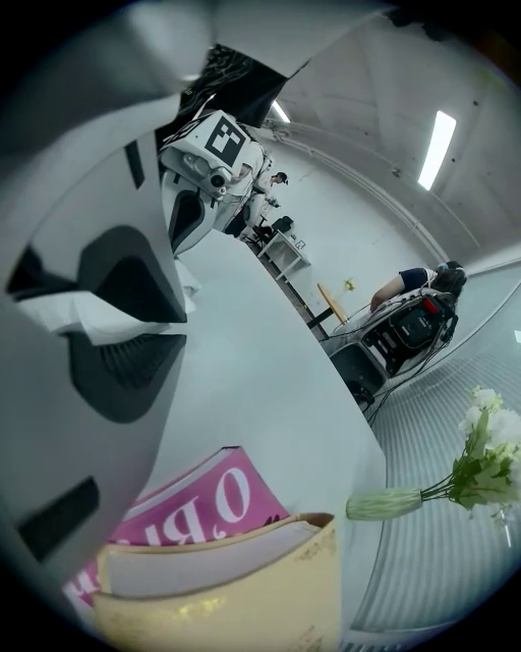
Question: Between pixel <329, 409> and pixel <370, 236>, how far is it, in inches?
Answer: 149.5 in

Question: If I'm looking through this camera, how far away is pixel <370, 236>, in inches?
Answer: 101.1 in

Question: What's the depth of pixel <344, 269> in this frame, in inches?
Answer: 116.2 in

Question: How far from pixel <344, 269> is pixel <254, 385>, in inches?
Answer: 139.9 in

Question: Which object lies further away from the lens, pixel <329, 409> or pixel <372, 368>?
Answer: Pixel <372, 368>

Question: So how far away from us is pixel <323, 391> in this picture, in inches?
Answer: 12.7 in

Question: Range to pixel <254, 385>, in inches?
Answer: 7.9 in

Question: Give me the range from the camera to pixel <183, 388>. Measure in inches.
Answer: 5.3 in

